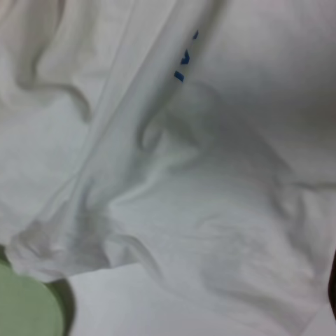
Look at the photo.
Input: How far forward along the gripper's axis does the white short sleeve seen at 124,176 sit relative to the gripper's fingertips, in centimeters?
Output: Approximately 14.7 cm.
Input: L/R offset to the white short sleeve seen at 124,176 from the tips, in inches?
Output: About 0.5 in to the left, I think.
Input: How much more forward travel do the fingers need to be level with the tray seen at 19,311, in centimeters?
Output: 14.2 cm.
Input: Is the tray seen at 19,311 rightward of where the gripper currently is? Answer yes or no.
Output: No.
